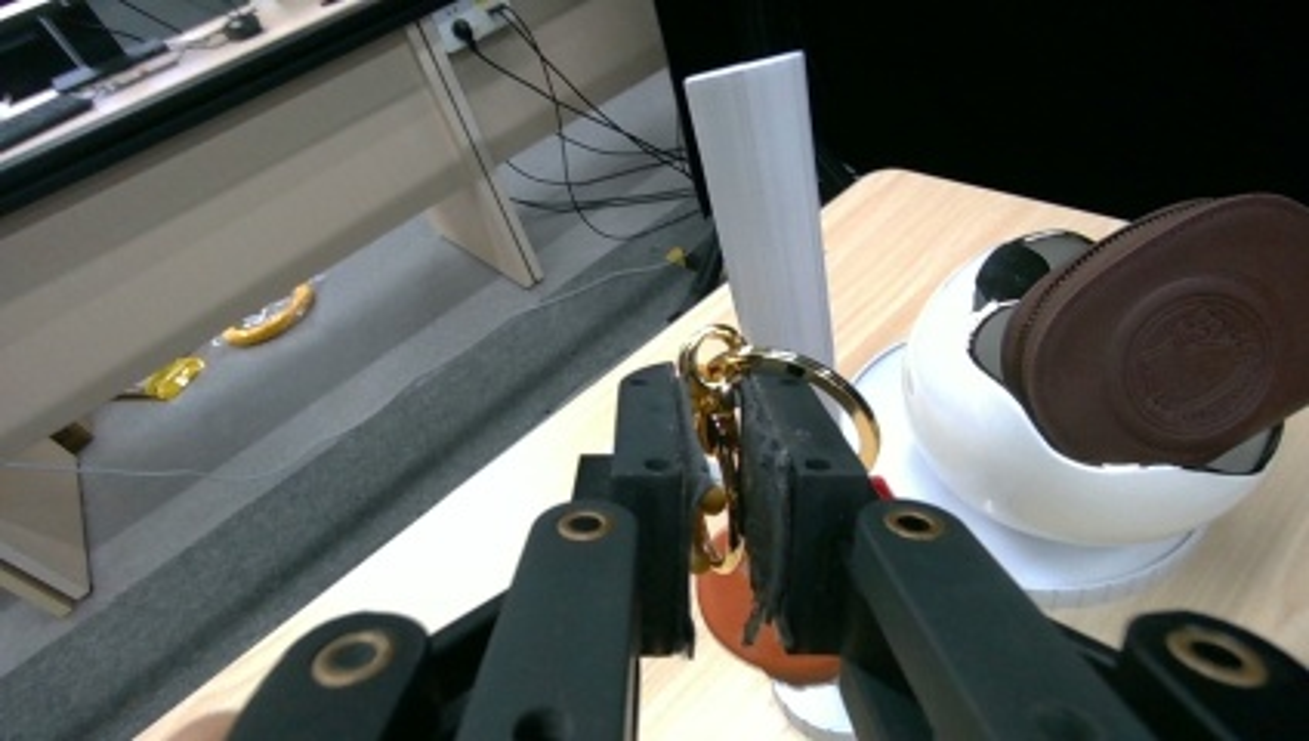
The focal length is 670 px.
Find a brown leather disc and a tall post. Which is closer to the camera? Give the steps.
Brown leather disc: pixel (1187, 350), depth ≈ 22.6 cm
Tall post: pixel (764, 199), depth ≈ 12.0 cm
Compare the depths: 12.0 < 22.6
Closer: tall post
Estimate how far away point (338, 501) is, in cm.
133.0
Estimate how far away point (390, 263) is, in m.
1.982
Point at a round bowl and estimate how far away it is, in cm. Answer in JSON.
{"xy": [1020, 418], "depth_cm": 23.6}
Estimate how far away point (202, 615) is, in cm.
120.3
